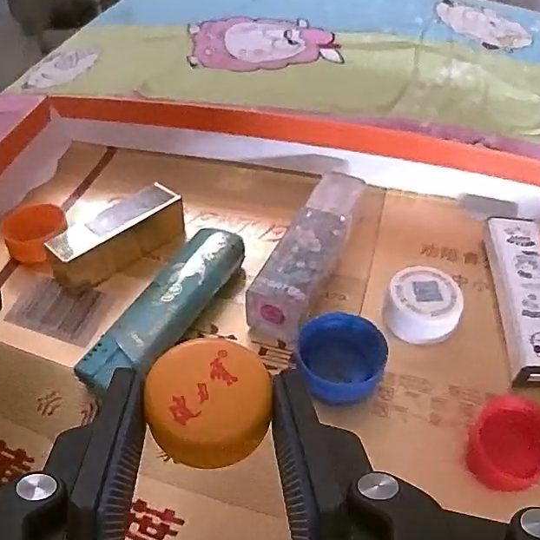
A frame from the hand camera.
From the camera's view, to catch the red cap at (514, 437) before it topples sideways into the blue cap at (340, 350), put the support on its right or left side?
Left.
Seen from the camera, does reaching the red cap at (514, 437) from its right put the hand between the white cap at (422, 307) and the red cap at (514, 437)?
No.
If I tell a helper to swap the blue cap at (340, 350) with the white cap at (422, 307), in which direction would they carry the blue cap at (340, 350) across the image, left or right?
Right.
